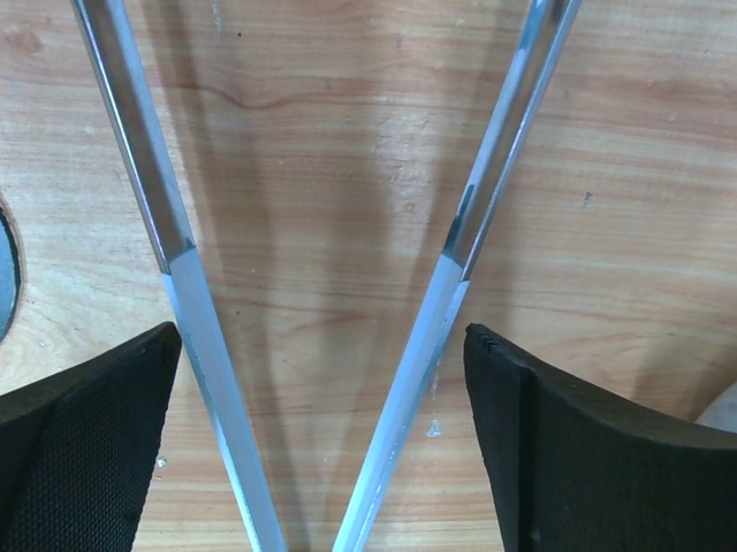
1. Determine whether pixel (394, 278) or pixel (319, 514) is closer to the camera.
pixel (394, 278)
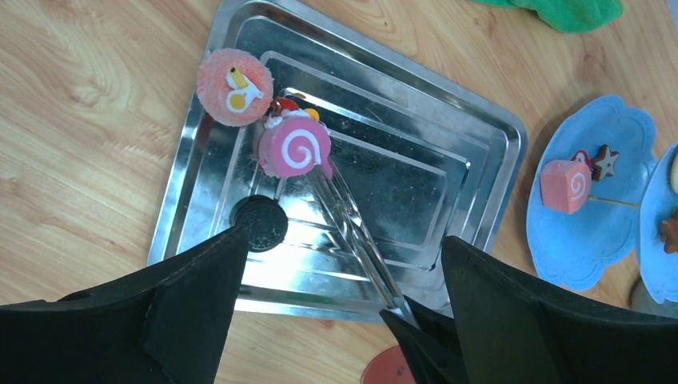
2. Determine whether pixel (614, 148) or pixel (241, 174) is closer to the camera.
pixel (241, 174)
